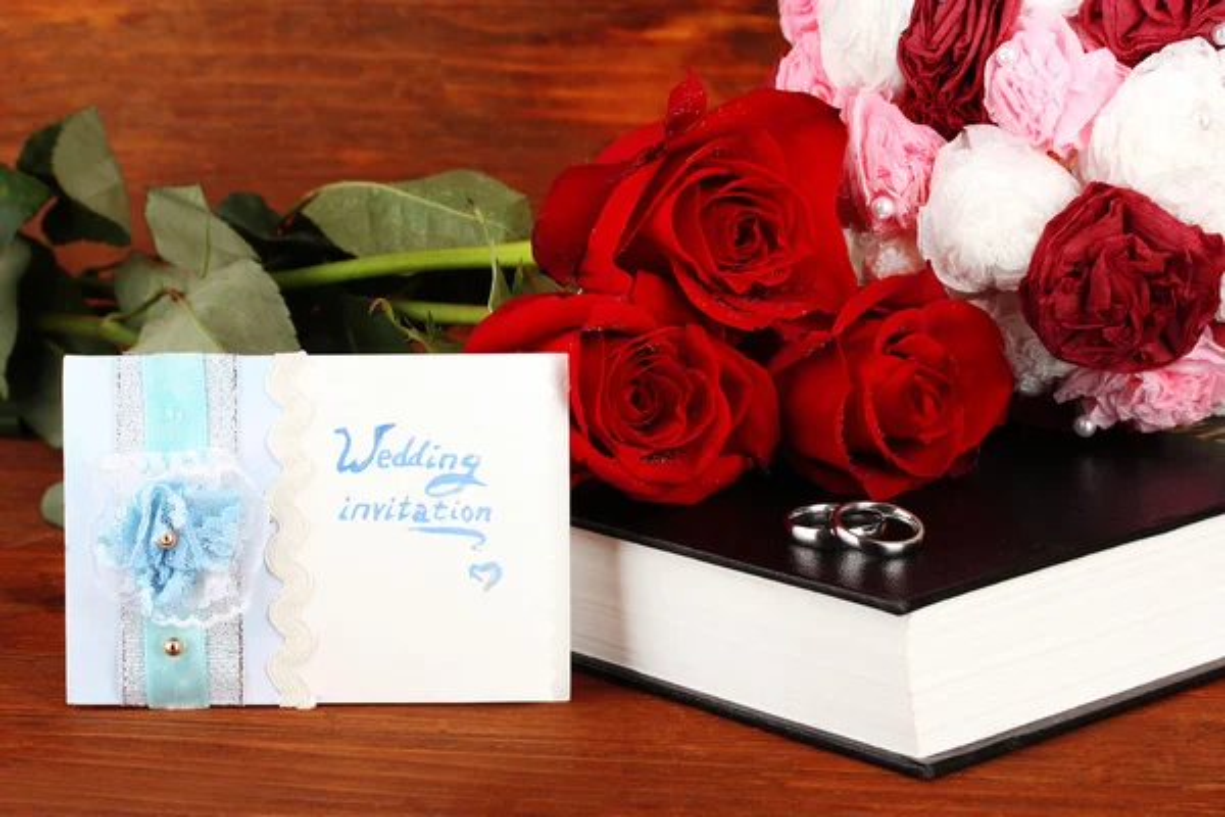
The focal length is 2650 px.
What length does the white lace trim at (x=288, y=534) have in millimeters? 78 mm
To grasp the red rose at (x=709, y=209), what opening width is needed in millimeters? 73 mm
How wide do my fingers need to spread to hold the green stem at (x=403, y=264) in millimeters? 6 mm
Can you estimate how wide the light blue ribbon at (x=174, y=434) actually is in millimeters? 13 mm
